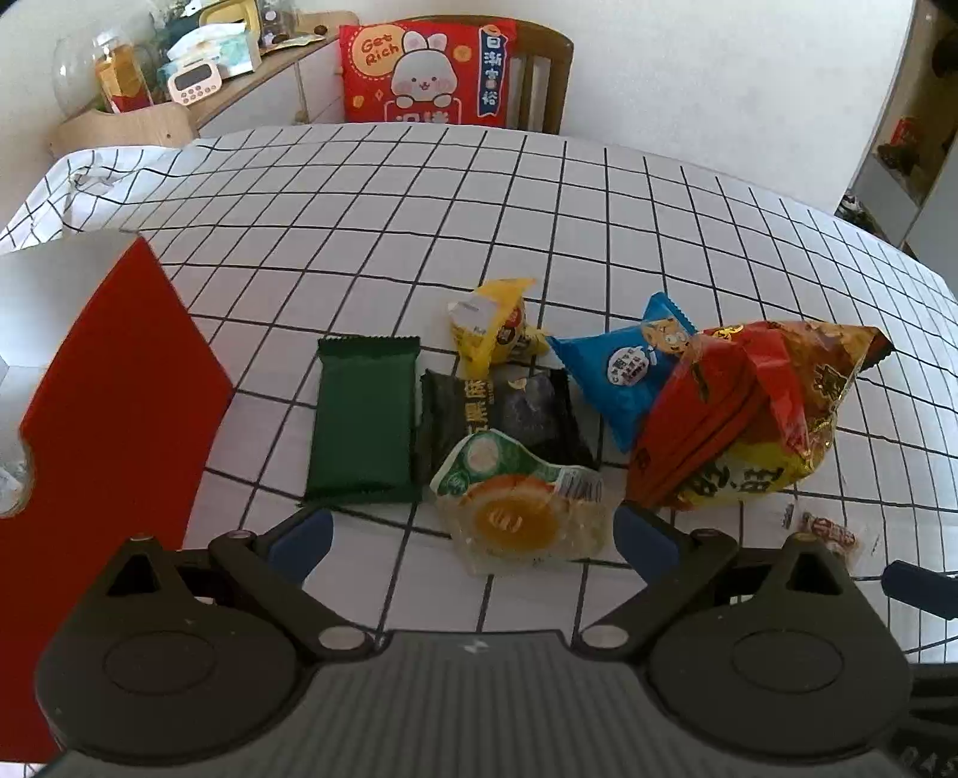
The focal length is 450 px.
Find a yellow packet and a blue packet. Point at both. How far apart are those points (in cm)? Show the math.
Yellow packet: pixel (490, 328), depth ~ 19.6 cm
Blue packet: pixel (620, 368), depth ~ 18.4 cm
Offset across the image ~ 5.8 cm
Depth offset = 19.6 - 18.4 = 1.2 cm
Total distance = sqrt(offset across the image**2 + depth offset**2) = sqrt(5.8**2 + 1.2**2) = 5.9 cm
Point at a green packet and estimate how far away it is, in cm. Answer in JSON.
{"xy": [364, 433], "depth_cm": 19.4}
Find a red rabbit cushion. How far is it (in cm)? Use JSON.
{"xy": [404, 71], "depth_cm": 68.4}
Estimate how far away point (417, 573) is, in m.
0.17
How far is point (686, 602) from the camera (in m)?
0.06
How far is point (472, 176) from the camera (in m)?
0.33
